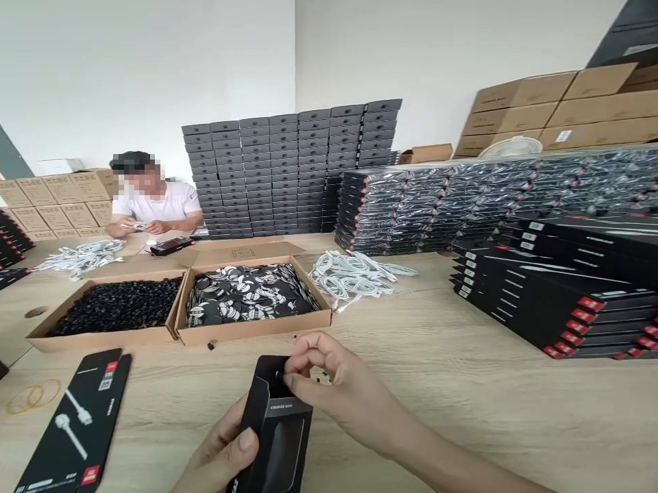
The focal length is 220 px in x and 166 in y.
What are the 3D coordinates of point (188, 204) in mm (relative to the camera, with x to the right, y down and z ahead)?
(-739, -316, 1034)

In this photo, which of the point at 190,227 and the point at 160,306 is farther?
the point at 190,227

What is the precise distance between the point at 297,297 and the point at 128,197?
3.657ft

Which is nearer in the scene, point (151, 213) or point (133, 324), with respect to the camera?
point (133, 324)

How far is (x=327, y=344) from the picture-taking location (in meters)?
0.26

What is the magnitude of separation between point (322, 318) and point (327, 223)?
25.76 inches

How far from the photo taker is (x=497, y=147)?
242.9 centimetres

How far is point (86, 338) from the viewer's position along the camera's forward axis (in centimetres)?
29.1

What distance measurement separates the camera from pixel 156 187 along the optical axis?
86.9 centimetres

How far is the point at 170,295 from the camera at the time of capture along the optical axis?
480 millimetres

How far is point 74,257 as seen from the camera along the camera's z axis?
58.9 cm

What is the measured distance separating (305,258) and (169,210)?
905 mm

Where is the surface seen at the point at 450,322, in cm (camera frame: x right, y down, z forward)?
(22.5, 20.4, 57.8)

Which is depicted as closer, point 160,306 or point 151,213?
point 160,306

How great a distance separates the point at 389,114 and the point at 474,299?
70.9 cm

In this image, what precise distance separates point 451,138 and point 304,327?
4196mm

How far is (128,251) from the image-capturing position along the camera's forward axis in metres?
0.73

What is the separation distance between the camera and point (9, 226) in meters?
0.58

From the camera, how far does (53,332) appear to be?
0.29m

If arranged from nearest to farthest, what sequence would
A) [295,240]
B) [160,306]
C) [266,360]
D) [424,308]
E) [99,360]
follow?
1. [266,360]
2. [99,360]
3. [160,306]
4. [424,308]
5. [295,240]

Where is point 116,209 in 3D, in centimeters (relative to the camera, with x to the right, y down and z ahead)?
(-111.6, -27.6, 87.6)

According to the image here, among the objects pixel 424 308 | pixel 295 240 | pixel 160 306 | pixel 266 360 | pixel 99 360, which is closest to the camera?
pixel 266 360

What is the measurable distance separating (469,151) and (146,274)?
3.22 meters
